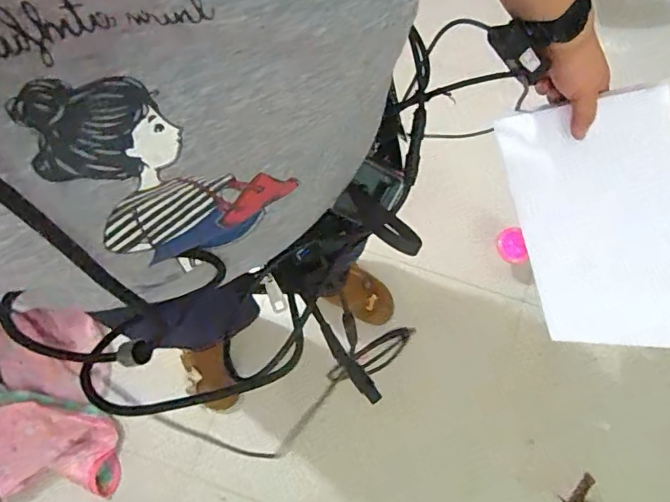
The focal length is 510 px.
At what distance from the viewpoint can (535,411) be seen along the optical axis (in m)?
1.165

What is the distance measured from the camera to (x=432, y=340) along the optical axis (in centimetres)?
127.9

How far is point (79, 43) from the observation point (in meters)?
0.168

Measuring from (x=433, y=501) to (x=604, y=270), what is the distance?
75.3cm

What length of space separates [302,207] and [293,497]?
3.360ft

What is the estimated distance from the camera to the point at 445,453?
118.6 cm

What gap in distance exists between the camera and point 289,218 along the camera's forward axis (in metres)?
0.331

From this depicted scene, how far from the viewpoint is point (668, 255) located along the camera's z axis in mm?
555

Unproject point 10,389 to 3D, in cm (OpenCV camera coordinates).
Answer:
(-69.7, 29.6, 123.1)

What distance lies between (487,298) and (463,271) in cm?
9.1

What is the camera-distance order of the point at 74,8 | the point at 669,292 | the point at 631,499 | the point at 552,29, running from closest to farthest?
1. the point at 74,8
2. the point at 552,29
3. the point at 669,292
4. the point at 631,499

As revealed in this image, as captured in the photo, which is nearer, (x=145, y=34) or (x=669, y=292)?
(x=145, y=34)

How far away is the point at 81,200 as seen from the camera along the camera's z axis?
192 millimetres

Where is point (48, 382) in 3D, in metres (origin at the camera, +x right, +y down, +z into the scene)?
(-0.628, 0.286, 1.245)

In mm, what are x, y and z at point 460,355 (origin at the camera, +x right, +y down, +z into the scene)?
(317, 259, 1258)

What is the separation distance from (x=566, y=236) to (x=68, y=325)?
1116mm

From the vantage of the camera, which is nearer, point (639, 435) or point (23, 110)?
point (23, 110)

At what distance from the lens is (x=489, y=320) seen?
1251 millimetres

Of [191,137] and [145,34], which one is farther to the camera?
[191,137]

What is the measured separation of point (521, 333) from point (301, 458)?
0.591 meters

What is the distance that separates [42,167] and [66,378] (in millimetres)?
1217

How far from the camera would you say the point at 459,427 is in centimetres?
120.4

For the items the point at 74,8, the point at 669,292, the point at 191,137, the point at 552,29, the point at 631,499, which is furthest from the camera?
the point at 631,499
